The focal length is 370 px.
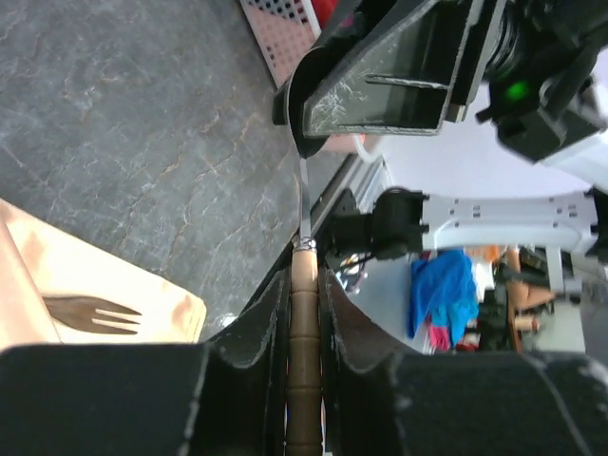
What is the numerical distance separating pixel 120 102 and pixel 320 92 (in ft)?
0.78

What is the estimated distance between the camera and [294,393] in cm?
9.7

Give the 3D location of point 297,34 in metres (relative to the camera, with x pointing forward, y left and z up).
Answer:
(0.425, 0.013, 0.224)

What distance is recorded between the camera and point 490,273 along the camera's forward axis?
1.45 meters

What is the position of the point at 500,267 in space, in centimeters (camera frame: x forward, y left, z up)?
(141.5, -72.9, -14.4)

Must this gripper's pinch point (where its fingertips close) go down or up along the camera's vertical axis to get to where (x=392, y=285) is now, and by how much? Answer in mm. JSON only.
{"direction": "down", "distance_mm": 100}

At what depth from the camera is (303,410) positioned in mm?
96

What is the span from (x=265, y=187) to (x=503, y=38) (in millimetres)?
306

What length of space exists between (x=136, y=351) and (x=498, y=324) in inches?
148.45

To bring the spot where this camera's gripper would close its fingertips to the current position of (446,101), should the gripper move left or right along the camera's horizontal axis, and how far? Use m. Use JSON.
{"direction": "right", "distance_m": 0.070}

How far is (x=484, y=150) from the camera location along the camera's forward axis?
0.73 m

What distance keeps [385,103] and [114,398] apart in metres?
0.17

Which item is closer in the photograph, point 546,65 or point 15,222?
point 15,222

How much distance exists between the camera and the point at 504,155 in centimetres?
72.1

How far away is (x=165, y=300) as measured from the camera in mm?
307

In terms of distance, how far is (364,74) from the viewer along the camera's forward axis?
156 millimetres

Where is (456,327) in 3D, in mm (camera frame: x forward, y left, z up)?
(983, -390, -259)

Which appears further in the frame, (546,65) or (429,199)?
(429,199)

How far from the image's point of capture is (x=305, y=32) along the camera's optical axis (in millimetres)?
416

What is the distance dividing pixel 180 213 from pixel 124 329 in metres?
0.12

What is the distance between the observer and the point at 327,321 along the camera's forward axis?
9.4cm

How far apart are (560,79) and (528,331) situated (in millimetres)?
3616

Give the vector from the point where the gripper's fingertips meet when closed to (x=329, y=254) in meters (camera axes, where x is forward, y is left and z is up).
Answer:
(0.408, -0.031, -0.018)

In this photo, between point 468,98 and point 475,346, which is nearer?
point 468,98

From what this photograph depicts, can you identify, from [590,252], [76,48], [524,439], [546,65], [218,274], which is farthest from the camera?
[590,252]

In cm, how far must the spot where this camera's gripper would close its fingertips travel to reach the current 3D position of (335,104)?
7.1

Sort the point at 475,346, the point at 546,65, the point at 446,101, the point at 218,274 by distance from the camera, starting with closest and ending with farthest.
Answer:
the point at 446,101
the point at 546,65
the point at 218,274
the point at 475,346
